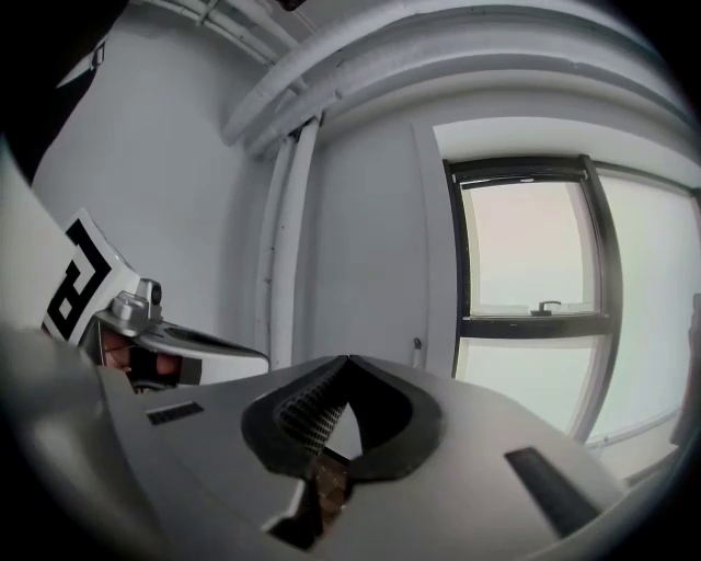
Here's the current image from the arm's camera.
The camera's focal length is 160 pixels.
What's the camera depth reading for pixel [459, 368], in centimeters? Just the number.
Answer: 69.6
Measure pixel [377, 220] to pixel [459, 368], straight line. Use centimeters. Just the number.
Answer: 83.8
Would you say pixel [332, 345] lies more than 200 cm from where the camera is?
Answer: nope
